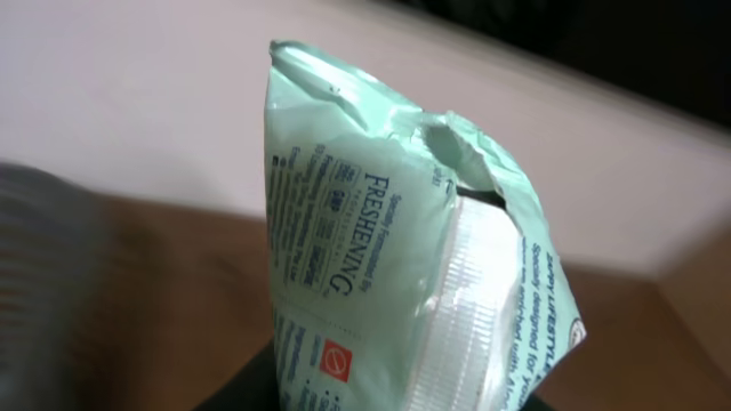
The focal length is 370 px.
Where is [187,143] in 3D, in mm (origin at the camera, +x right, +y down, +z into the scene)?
(-259, -90, 530)

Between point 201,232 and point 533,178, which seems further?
point 533,178

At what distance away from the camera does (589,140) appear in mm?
639

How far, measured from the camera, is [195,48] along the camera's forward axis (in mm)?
442

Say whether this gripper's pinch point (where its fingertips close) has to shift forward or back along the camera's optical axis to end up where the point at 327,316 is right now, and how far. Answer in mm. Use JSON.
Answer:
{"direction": "back", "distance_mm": 37}

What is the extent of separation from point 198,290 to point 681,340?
101.1 cm

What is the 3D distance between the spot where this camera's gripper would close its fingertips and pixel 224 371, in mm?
436

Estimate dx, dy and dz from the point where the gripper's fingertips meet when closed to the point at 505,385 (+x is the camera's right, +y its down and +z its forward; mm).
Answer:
(21, -7, -40)

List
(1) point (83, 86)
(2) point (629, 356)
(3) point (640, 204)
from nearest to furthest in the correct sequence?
(1) point (83, 86)
(2) point (629, 356)
(3) point (640, 204)

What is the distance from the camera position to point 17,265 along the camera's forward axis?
1.485ft

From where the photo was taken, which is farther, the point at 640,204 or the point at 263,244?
the point at 640,204

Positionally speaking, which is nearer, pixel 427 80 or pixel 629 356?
pixel 427 80

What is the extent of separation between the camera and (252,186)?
1.971 feet

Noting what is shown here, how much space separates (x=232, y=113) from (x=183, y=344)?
0.307m

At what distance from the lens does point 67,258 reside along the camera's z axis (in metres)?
0.482

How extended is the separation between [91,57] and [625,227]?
103.0 centimetres

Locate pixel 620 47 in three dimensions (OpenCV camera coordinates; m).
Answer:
(0.387, -0.244, 0.562)

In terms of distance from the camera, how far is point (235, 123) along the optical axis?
20.42 inches

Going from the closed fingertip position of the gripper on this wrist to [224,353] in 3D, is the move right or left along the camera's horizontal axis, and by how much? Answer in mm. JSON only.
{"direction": "left", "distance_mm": 182}

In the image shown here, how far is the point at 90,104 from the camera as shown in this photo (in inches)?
18.47

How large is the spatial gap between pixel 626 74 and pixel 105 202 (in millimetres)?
845

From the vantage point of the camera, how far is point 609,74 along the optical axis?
0.592m

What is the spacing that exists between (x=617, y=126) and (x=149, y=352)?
776 mm

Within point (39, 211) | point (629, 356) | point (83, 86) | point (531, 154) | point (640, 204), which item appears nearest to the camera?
point (83, 86)

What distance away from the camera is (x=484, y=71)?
1.703 ft

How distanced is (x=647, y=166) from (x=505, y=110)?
1.197ft

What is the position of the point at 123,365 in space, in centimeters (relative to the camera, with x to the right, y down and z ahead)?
(-28.0, 18.3, 42.1)
